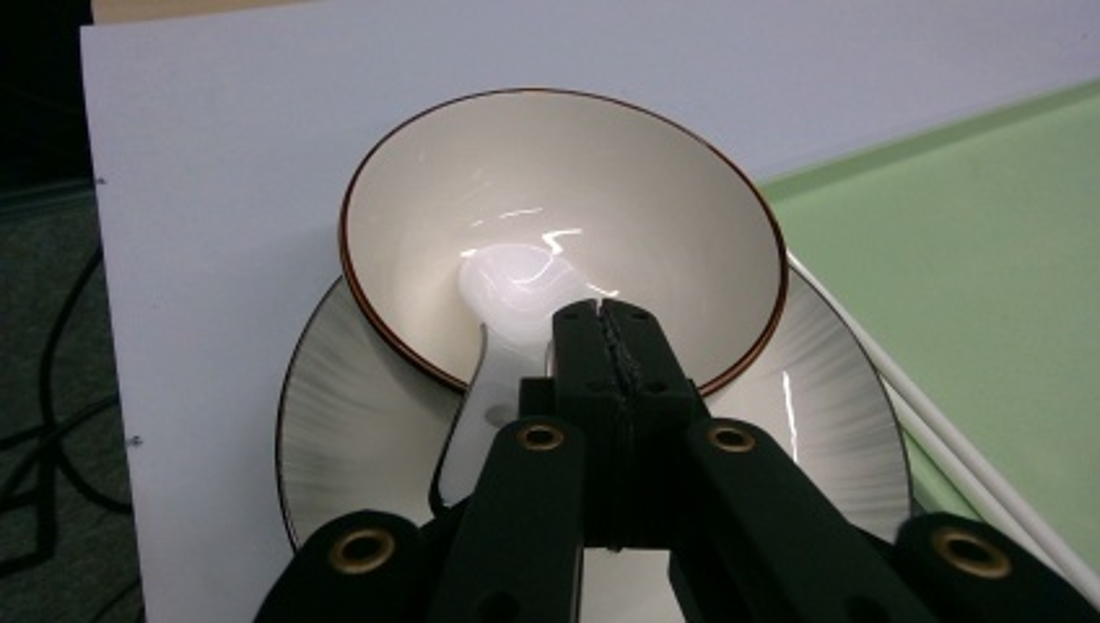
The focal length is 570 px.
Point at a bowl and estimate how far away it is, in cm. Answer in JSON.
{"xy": [559, 172], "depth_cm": 18.8}
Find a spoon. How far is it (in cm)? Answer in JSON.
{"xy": [502, 266], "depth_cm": 18.8}
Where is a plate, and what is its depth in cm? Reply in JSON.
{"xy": [364, 408], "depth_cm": 17.2}
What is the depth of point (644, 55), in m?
0.346
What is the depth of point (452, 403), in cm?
11.1
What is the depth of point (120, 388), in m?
0.182
